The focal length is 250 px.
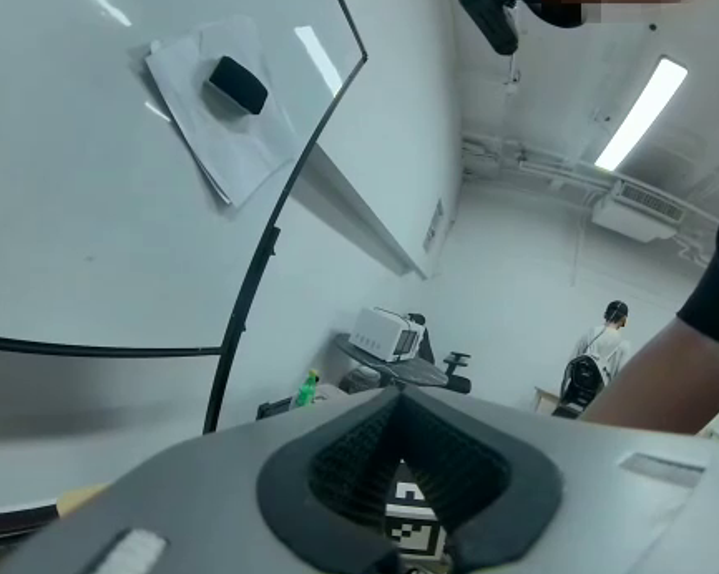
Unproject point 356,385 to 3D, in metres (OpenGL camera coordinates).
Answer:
(-0.044, -0.855, -2.120)

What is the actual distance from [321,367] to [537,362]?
251.8cm

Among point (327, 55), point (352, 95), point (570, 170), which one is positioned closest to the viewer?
point (327, 55)

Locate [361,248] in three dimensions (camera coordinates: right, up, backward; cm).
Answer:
(0.8, 25.7, -164.5)

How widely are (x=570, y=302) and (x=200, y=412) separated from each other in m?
3.561

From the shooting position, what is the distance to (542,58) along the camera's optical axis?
1222 millimetres

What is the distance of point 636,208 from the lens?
1.650 meters

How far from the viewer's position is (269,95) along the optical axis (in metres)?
0.419

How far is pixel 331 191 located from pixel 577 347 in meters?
2.097

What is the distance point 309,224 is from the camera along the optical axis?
1152 mm

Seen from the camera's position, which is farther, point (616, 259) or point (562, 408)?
point (616, 259)

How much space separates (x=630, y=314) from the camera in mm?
2063

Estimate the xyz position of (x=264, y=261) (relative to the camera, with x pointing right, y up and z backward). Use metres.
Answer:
(-0.227, 0.060, -0.595)

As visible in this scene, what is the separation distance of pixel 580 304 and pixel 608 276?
1.877ft

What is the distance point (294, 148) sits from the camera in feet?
1.762

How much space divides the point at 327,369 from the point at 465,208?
2.669m

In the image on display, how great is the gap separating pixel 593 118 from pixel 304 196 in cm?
265.7

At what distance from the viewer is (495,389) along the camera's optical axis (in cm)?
263.3

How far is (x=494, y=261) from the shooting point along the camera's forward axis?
2849mm

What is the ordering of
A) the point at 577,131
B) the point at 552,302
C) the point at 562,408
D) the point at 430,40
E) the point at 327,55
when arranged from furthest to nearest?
the point at 552,302 > the point at 577,131 > the point at 562,408 > the point at 430,40 > the point at 327,55

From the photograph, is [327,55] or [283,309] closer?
[327,55]

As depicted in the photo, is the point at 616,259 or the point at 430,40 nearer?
the point at 430,40

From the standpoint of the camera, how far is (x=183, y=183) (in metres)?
0.374
